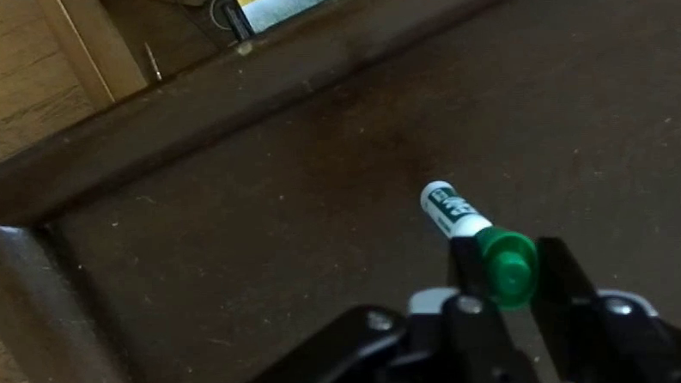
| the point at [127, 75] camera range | 15 in. |
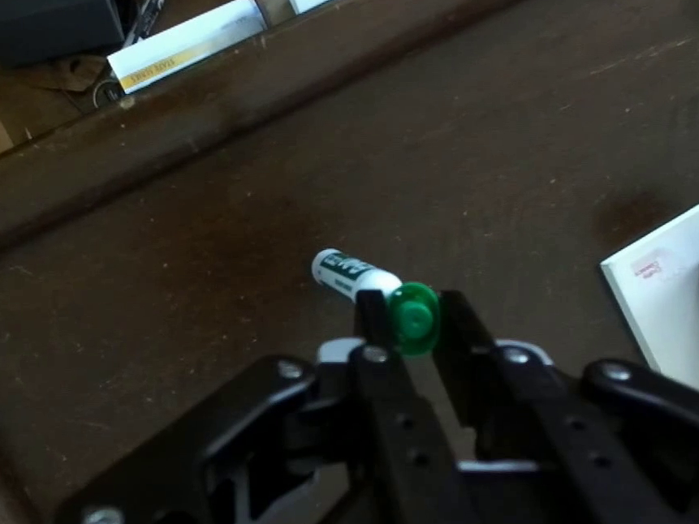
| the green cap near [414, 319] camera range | 6 in. |
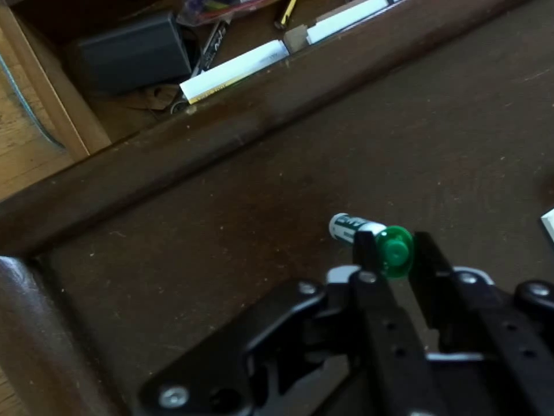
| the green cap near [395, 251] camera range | 6 in. |
